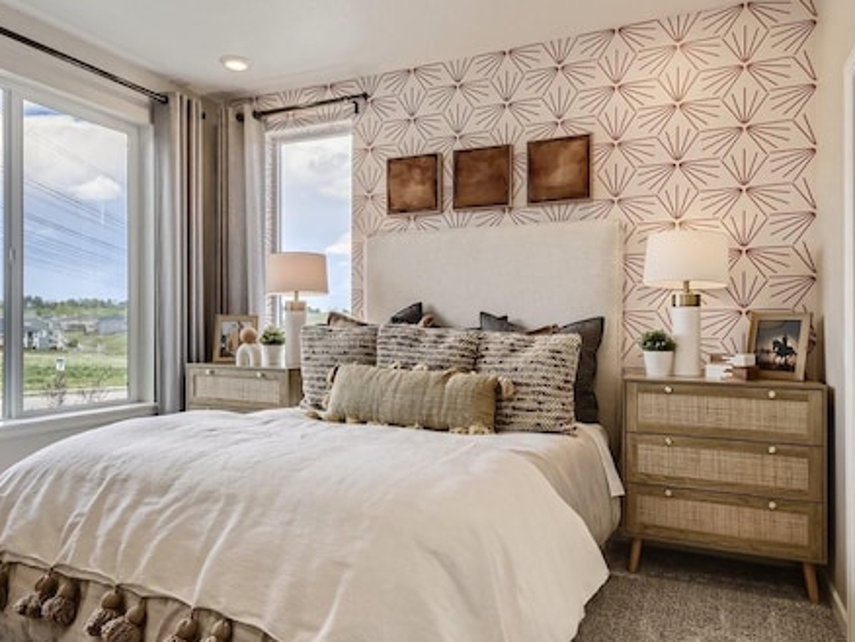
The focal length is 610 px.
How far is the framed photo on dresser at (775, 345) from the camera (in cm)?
276.0
